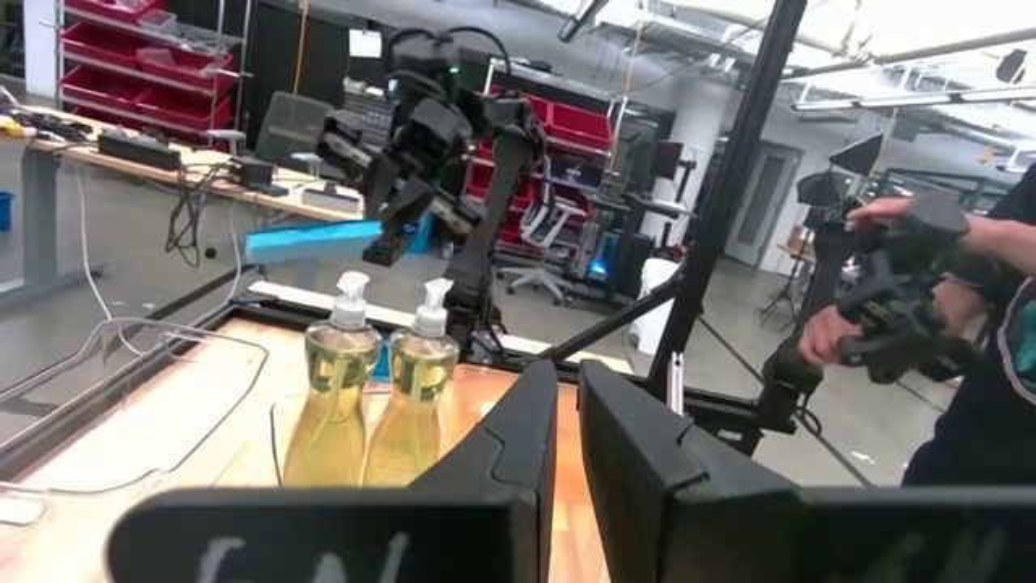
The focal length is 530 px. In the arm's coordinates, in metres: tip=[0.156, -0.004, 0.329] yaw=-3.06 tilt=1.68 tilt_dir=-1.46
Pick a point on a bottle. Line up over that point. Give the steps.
Bottle: at (343, 340)
Spot straight below the gripper: below the picture
Gap right in the picture ≈ -0.127 m
Gap up in the picture ≈ 0.299 m
Picture right, in the arm's axes = (cos(yaw), sin(yaw)) = (cos(-3.06), sin(-3.06)) = (-0.997, -0.082)
Picture up, in the arm's axes = (-sin(yaw), cos(yaw)) = (0.082, -0.997)
Move = gap right × picture right + gap up × picture up = -0.127 × (-0.997, -0.082) + 0.299 × (0.082, -0.997) = (0.151, -0.288) m
Goal = tip + move = (0.156, -0.004) + (0.151, -0.288) = (0.307, -0.292) m
Distance to move = √(0.151² + (-0.288)²) = 0.325 m
Lined up to begin with (within 0.02 m)? 0.325 ≥ 0.02, so no
